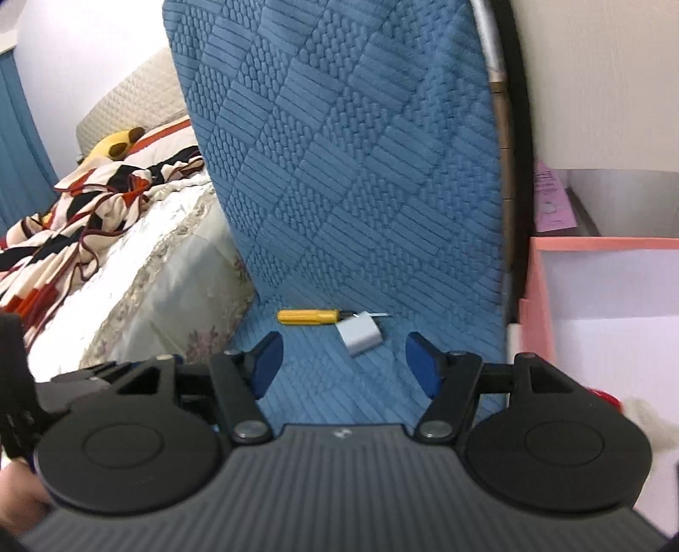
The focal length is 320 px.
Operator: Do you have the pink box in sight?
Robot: yep
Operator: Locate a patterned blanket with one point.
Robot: column 85, row 212
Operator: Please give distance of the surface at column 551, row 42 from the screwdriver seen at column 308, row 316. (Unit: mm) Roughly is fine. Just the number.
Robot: 433
